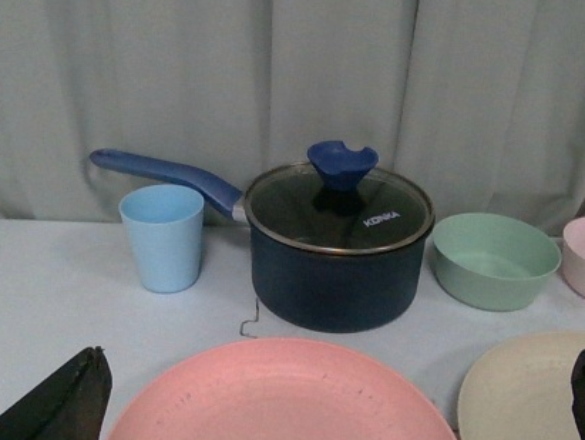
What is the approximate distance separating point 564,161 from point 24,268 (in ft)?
1.857

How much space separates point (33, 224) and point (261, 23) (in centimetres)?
35.3

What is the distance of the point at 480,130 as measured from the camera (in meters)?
0.562

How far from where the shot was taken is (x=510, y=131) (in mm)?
575

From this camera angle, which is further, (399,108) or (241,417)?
(399,108)

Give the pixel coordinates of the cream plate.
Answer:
(525, 432)

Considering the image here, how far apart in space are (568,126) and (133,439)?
19.52 inches

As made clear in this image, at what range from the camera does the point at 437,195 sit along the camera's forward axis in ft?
1.996

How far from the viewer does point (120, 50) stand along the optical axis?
0.512 meters

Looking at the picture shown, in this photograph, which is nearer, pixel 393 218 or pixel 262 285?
pixel 393 218

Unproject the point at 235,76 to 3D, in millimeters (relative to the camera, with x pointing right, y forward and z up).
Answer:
(-53, 532, 134)

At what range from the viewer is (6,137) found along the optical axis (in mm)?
564

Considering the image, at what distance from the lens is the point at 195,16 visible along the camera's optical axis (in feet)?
1.637

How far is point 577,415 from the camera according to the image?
9.8 cm

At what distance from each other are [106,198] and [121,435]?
31.5 centimetres

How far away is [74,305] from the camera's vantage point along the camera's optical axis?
0.521 meters

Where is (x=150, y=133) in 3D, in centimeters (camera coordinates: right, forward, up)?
(-14.1, 56.2, 8.6)
